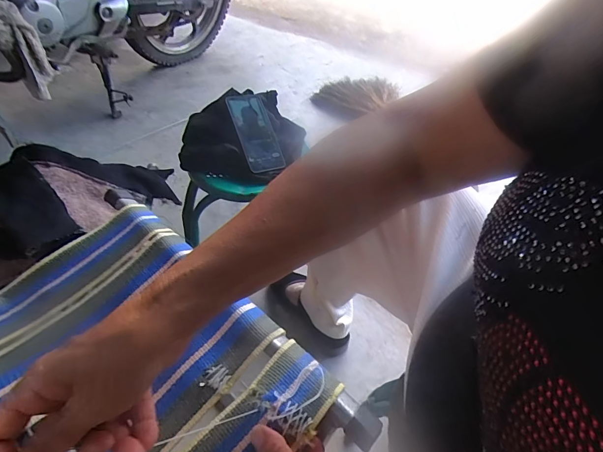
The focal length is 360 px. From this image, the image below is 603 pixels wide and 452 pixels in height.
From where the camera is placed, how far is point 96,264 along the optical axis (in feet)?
1.201

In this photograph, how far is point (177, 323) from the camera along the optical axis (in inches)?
8.34

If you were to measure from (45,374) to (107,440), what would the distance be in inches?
2.10

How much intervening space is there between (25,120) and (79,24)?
0.331 m

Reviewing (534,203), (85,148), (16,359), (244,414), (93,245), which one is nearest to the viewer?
(534,203)

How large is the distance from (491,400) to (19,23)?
1006mm

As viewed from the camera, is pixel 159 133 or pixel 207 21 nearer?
pixel 159 133

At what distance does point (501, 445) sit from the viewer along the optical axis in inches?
6.01

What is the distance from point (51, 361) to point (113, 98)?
1265 millimetres

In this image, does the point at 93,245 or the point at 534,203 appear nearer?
the point at 534,203

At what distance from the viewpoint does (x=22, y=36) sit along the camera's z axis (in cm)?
75.7

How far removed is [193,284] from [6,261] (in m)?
0.412

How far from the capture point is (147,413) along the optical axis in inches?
9.18

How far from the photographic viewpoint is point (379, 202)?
10.10 inches

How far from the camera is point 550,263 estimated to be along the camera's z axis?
16.1cm

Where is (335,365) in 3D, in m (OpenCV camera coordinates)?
(0.066, 0.274, 0.705)

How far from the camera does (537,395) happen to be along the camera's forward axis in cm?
14.1

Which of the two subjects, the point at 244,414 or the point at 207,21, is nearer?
the point at 244,414

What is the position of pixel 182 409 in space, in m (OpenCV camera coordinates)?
(-0.092, 0.142, 0.277)

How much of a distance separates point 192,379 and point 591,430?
10.06 inches

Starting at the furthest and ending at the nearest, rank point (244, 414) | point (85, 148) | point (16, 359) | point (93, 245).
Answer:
point (85, 148), point (93, 245), point (16, 359), point (244, 414)

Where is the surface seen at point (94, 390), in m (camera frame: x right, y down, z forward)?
(-0.110, 0.087, 0.190)

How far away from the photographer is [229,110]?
720mm
